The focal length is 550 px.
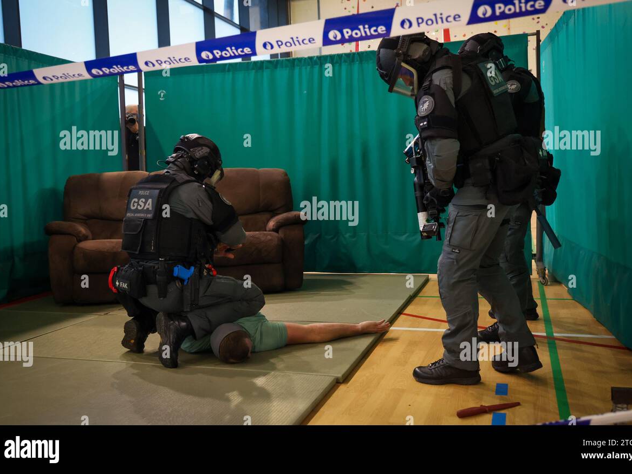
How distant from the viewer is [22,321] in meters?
4.38

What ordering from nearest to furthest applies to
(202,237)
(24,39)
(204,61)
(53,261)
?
(202,237) < (204,61) < (53,261) < (24,39)

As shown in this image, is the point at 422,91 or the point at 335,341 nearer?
the point at 422,91

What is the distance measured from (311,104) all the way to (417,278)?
7.80ft

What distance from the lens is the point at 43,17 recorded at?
599 cm

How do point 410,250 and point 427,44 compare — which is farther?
point 410,250

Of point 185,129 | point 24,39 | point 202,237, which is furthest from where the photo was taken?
point 185,129

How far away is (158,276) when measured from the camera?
3.02 metres

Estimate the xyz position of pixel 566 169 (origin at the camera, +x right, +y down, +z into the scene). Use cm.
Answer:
(225, -60, 492)

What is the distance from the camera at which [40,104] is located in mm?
5726

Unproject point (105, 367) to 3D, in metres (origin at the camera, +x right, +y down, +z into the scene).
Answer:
(-1.19, 0.74, 3.16)

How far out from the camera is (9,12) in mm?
5539

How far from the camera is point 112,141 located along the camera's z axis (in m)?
6.63

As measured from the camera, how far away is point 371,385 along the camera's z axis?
2.81 meters

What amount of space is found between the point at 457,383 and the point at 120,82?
17.8 feet

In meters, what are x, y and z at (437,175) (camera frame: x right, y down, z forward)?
(0.58, -0.30, 2.65)

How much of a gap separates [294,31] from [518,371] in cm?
249

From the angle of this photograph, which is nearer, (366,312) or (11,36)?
(366,312)

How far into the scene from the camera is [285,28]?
365 cm

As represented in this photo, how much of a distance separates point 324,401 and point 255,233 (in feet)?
9.46

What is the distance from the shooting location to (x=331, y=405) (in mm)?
2556

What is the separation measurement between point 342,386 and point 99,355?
155 cm

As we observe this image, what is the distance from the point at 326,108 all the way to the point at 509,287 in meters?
4.06
